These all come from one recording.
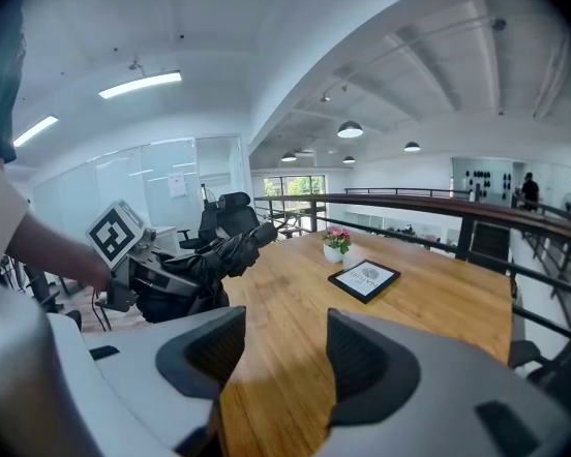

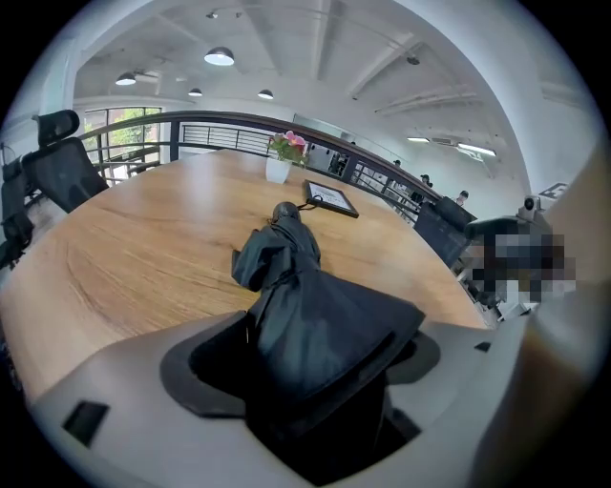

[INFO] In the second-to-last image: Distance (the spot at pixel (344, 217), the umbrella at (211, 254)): 8.04 meters
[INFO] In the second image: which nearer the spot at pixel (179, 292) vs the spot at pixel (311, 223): The spot at pixel (179, 292)
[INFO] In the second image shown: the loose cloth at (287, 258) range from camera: 0.11 meters
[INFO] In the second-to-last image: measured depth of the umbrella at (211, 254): 0.26 meters
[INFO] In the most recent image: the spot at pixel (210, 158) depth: 0.46 meters
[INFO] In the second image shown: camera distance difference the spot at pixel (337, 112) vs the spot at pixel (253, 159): 3.67 meters
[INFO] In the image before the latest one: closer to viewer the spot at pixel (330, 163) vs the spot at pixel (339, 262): The spot at pixel (339, 262)
